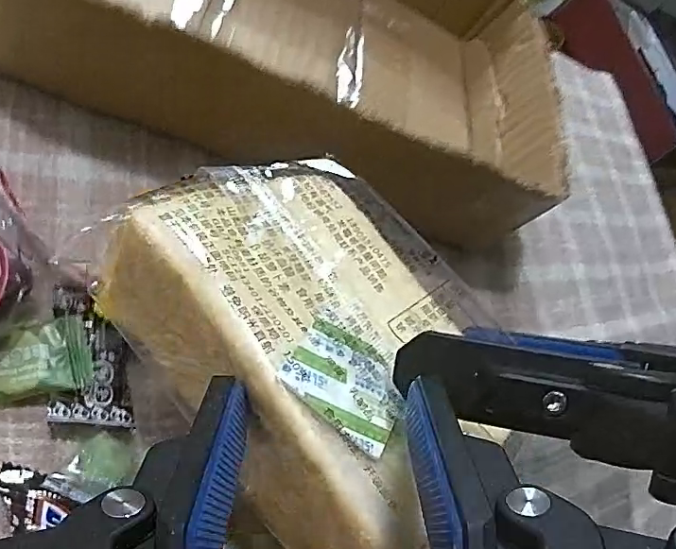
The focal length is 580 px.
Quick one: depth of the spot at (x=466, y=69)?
33.7 centimetres.
